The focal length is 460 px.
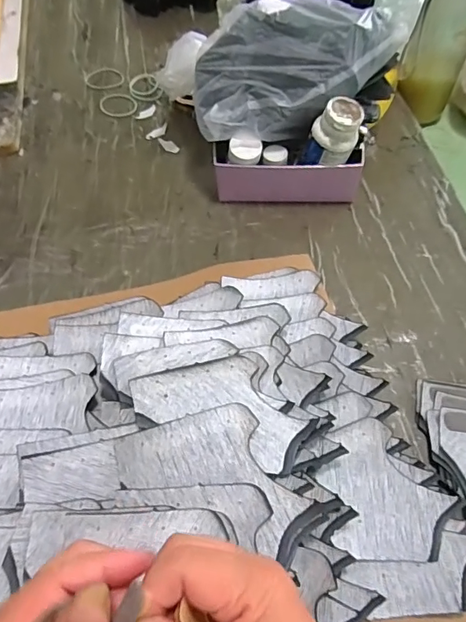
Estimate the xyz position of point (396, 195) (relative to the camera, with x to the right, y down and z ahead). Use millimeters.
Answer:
(197, -139, 557)

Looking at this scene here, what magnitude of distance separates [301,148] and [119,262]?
252mm

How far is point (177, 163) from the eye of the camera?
608mm

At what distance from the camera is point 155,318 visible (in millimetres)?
429

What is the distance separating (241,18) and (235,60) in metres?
0.043

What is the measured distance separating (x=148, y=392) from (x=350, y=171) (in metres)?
0.348

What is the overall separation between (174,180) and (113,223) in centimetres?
9.8

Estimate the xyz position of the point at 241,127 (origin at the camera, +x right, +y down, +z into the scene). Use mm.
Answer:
(10, -198, 499)

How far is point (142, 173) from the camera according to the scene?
1.979 feet

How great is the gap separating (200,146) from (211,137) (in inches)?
4.44

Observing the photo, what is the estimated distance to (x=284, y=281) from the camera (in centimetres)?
48.9

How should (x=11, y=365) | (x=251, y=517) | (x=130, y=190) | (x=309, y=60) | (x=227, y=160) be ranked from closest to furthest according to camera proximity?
1. (x=251, y=517)
2. (x=11, y=365)
3. (x=309, y=60)
4. (x=227, y=160)
5. (x=130, y=190)

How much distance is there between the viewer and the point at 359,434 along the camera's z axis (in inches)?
15.11

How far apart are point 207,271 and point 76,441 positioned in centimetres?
23.6

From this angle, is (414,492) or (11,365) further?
(11,365)

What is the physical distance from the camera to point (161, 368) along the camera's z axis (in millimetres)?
387

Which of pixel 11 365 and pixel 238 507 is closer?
pixel 238 507

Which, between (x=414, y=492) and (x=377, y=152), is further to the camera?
(x=377, y=152)

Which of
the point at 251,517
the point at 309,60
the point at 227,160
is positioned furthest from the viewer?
the point at 227,160

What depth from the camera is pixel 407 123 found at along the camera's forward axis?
618mm

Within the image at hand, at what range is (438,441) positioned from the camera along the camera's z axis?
0.395 m

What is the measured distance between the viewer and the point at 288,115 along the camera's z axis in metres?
0.485

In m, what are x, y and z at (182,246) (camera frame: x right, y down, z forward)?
(-0.059, -0.074, 0.537)
